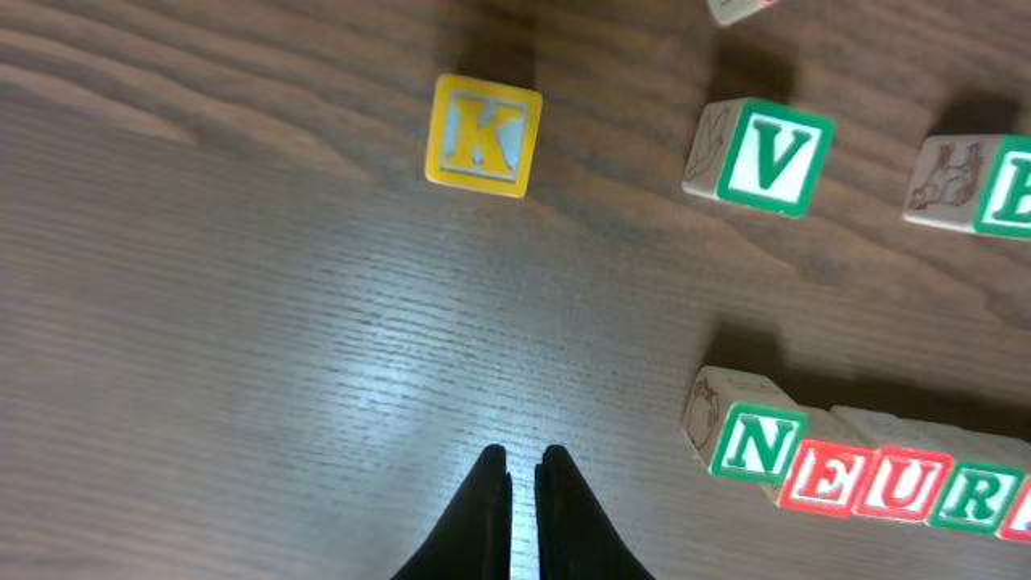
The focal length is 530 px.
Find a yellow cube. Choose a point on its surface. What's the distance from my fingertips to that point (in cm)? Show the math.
Where the fingertips would meet: pixel (514, 475), depth ~ 9.5 cm
Yellow cube: pixel (485, 121), depth ~ 14.9 cm
Ahead = object depth - fingertip depth = 14.9 - 9.5 = 5.4 cm
Right of the fingertips ~ -0.9 cm
Down from the fingertips ~ -8.2 cm
Total distance = sqrt(ahead**2 + right**2 + down**2) = sqrt(5.4**2 + (-0.9)**2 + (-8.2)**2) = 9.9 cm
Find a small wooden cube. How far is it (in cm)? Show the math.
Pixel: (761, 150)
Edge pixels: (695, 139), (820, 170)
Apparent size = sqrt((820 - 695)**2 + (170 - 139)**2) = 129 px
Physical size ~ 3.9 cm
Distance = focal length * physical size / apparent size = 530 * 3.9 / 129 = 16.0 cm
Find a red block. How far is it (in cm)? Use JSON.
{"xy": [907, 476], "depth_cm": 19.0}
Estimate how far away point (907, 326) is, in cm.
20.6
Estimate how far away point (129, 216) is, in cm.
18.0
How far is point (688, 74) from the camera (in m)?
0.18
